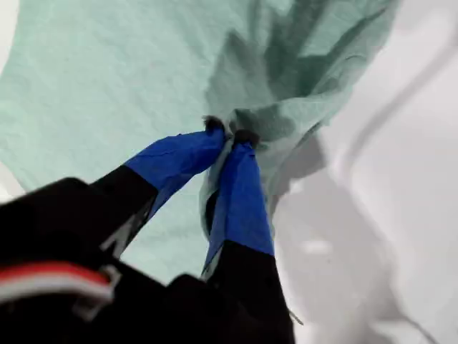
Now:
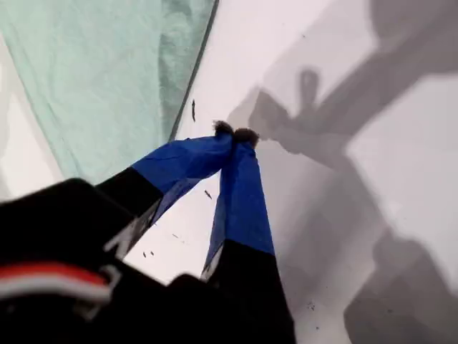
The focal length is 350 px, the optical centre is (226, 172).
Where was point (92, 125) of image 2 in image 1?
[155, 259]
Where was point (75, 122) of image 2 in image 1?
[135, 254]
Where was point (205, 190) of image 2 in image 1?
hidden
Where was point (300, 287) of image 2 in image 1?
out of view
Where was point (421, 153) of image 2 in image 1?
[417, 311]
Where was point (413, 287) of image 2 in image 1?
out of view
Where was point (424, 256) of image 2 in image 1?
out of view
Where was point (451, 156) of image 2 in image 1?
[433, 315]
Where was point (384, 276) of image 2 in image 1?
out of view
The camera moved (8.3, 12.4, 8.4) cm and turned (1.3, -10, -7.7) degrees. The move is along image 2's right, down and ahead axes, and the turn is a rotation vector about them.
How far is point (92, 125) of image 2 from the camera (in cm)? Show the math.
Same point in image 1: (155, 259)
Lens distortion: small
With the camera's turn undone = (155, 259) rotated by (-1.3, 10, 7.7) degrees = (205, 259)
Parallax in y = 259 − 125 = 134 px
Pixels from centre = 259 − 172 = 87 px
Depth = (focal length × move down − pixels from centre × move ahead) / parallax = (350 × 12.4 − 87 × 8.4) / 134 = (4340 − 730.8) / 134 = 3609.2 / 134 = 26.9 cm
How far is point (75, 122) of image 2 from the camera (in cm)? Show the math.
Same point in image 1: (135, 254)
Lens distortion: small
With the camera's turn undone = (135, 254) rotated by (-1.3, 10, 7.7) degrees = (187, 251)
Parallax in y = 251 − 122 = 129 px
Pixels from centre = 251 − 172 = 79 px
Depth = (focal length × move down − pixels from centre × move ahead) / parallax = (350 × 12.4 − 79 × 8.4) / 129 = (4340 − 663.6) / 129 = 3676.4 / 129 = 28.5 cm
